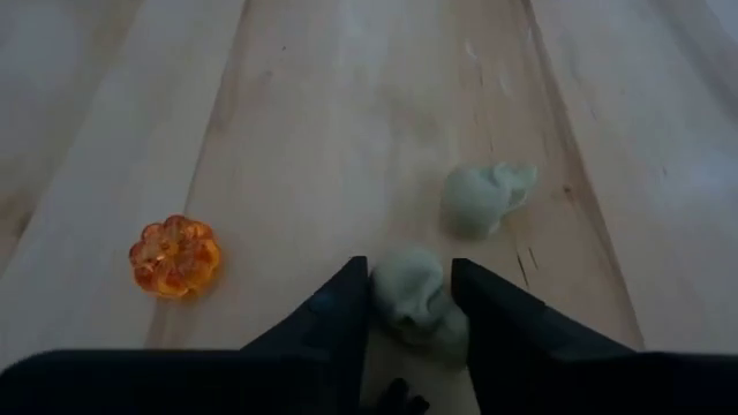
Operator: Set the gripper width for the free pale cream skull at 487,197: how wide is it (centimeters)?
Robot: around 2.5 centimeters
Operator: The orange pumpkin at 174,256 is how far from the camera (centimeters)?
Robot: around 9.8 centimeters
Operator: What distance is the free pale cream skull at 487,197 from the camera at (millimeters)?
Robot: around 105 millimeters
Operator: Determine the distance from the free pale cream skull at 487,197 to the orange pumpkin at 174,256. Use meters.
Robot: around 0.085 meters
